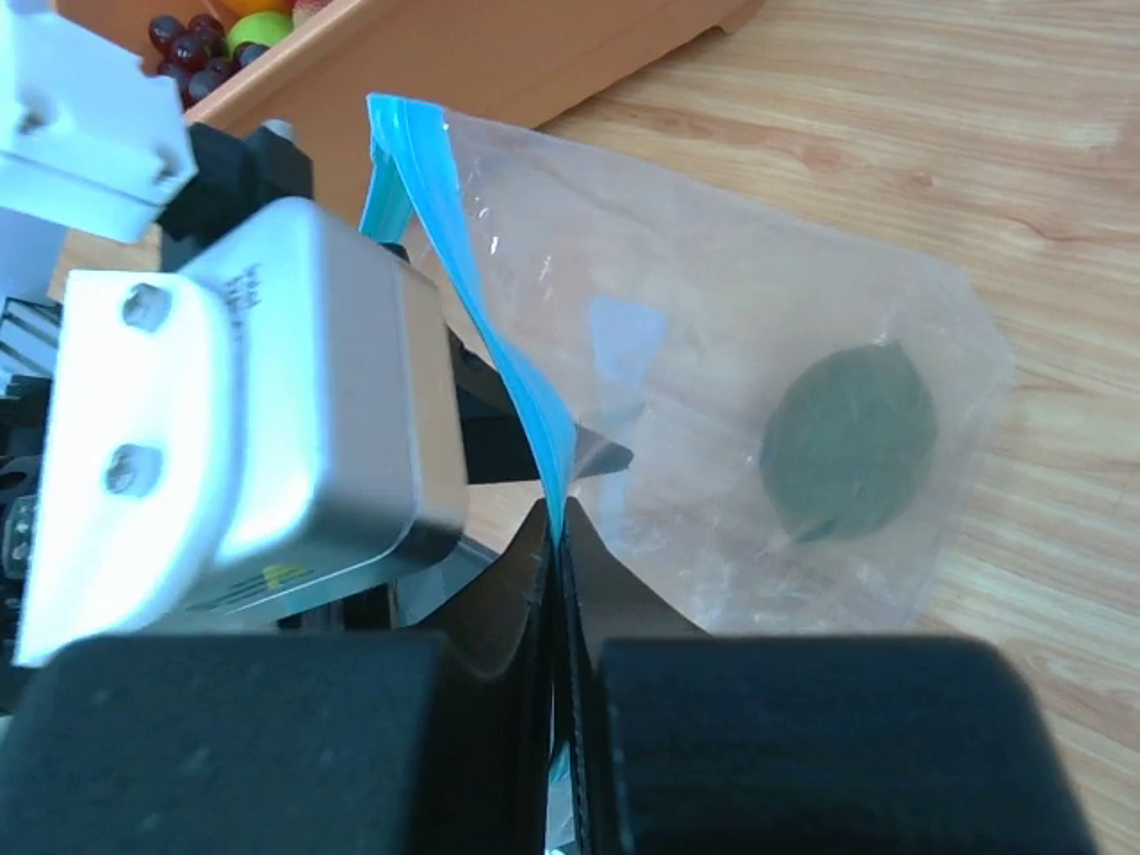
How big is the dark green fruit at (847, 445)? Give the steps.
True size ≈ 8.3 cm
Opposite edges: (764, 485), (933, 405)
Size in the image = √((933 - 764)² + (485 - 405)²) = 187 px
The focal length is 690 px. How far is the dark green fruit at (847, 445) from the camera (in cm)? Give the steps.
Depth = focal length · true size / size in the image = 690 · 8.3 / 187 = 30.6 cm
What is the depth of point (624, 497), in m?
0.35
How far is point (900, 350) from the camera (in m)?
0.31
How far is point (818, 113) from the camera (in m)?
0.35
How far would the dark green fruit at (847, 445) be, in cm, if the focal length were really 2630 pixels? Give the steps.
Depth = focal length · true size / size in the image = 2630 · 8.3 / 187 = 116.7 cm
